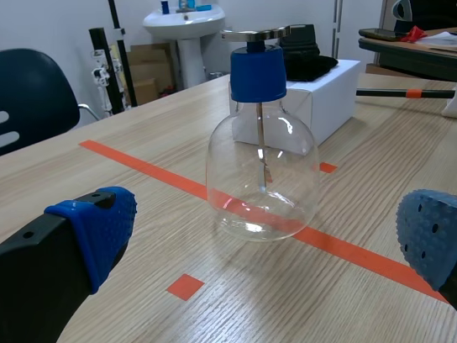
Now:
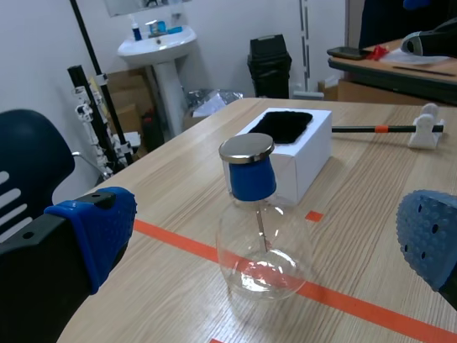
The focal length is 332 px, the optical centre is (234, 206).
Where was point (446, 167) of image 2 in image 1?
out of view
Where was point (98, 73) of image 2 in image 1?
[117, 27]
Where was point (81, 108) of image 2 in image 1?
[98, 71]
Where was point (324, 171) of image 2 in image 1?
[343, 129]
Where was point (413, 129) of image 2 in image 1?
[452, 94]
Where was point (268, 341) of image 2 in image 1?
[252, 284]
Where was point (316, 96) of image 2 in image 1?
hidden
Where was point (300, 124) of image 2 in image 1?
[323, 65]
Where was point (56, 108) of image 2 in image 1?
[74, 69]
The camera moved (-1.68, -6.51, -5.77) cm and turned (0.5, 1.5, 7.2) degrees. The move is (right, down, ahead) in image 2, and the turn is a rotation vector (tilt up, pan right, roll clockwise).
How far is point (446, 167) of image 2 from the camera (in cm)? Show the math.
Same point in image 1: out of view, so can't triangulate
Depth by eye ~ 47.5 cm
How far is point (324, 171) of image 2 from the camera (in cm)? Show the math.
Same point in image 1: (343, 129)
Lens distortion: small
With the camera's turn undone = (343, 129) rotated by (-0.5, -1.5, -7.2) degrees = (323, 120)
Disparity in y = 120 - 171 = -51 px
Pixels from centre = 120 - 206 = -86 px
Depth = (focal length * move down - pixels from centre * move ahead) / disparity = (332 * (-6.51) - (-86) * (-5.77)) / (-51) = (-2161.32 - 496.22) / (-51) = -2657.54 / (-51) = 52.1 cm
